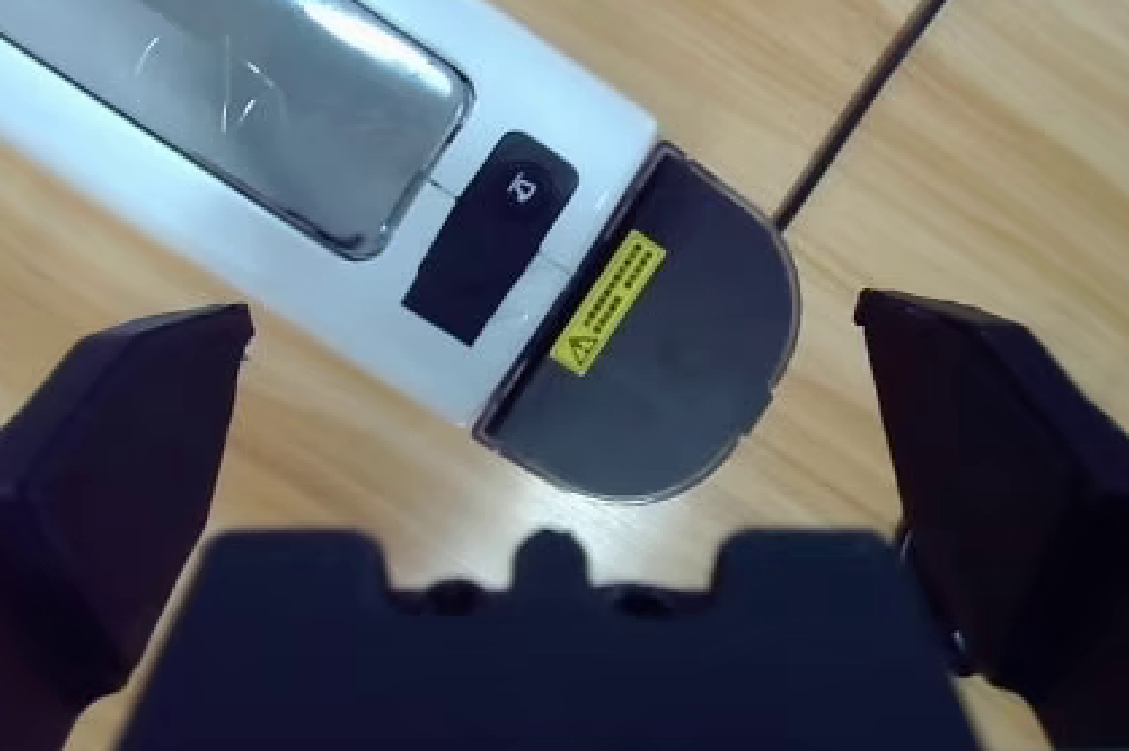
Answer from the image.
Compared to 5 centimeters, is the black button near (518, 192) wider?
No
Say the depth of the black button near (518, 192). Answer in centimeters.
~17.9 centimeters
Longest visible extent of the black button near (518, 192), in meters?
~0.047 meters
